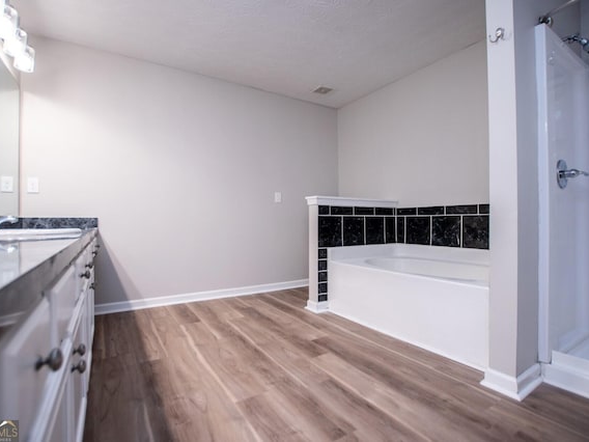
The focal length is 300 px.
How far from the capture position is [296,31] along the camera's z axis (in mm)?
2330

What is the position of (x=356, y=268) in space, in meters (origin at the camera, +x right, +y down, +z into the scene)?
(0.48, 0.37, 2.40)

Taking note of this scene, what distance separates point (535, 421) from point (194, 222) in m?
2.67

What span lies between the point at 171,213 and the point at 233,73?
4.90 feet

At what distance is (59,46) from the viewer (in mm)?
2349

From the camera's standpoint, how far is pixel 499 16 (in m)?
1.48

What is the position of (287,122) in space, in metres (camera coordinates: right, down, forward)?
(-0.08, -1.14, 3.50)

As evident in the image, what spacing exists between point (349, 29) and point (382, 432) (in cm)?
254

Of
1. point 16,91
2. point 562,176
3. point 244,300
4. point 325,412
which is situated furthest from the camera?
point 244,300

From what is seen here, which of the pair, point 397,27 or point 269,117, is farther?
point 269,117

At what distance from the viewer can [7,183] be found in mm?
2008

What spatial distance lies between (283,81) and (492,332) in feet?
9.16

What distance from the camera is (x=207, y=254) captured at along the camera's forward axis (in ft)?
9.77

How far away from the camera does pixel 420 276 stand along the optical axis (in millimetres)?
1948

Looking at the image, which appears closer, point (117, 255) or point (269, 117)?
point (117, 255)

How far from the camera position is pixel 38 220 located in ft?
7.33

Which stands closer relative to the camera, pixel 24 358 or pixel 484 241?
pixel 24 358

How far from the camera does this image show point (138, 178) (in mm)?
2644

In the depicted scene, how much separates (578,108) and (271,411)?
2413mm

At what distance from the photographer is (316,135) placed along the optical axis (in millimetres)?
3741

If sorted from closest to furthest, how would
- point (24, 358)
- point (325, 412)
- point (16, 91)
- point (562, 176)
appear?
point (24, 358)
point (325, 412)
point (562, 176)
point (16, 91)

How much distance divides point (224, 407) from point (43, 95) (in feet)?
8.57

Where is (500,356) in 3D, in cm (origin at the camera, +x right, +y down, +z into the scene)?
(97, 64, 146)
